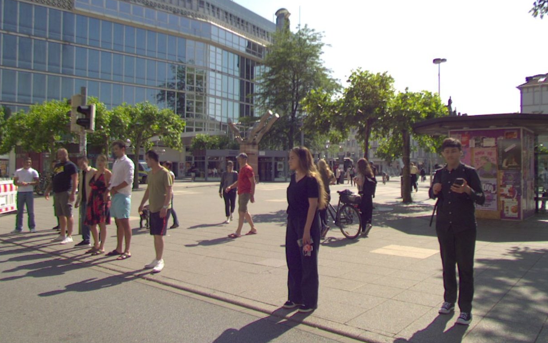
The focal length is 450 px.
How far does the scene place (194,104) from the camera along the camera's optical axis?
2786 inches

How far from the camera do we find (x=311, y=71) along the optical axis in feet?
196

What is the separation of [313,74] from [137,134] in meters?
35.7

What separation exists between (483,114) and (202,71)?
64.1 meters

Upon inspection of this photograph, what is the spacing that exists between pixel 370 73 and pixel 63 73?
53.6 m

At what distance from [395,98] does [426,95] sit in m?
3.35

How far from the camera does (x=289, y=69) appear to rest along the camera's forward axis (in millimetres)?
59475

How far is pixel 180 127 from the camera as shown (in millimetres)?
32435

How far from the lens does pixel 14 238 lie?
395 inches

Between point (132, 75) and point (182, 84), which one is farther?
point (182, 84)

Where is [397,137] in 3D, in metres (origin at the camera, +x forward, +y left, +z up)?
(20.07, -5.52, 1.50)

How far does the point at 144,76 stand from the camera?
6528 centimetres

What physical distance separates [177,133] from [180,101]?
40.5 meters

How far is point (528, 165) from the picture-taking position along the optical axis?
12564mm

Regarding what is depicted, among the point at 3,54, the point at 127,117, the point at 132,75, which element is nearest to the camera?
the point at 127,117

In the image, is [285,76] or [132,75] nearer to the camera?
[132,75]

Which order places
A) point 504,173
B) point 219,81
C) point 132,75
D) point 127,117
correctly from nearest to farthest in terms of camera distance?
point 504,173 → point 127,117 → point 132,75 → point 219,81

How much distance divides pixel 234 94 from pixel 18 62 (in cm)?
3383

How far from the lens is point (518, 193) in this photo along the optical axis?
12144mm

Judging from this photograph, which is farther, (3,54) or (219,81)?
(219,81)

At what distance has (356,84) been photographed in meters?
15.6

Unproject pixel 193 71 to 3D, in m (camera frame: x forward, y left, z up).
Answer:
(70.78, 12.69, 15.30)

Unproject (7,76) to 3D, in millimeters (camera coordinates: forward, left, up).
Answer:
(54427, 32311, 11163)
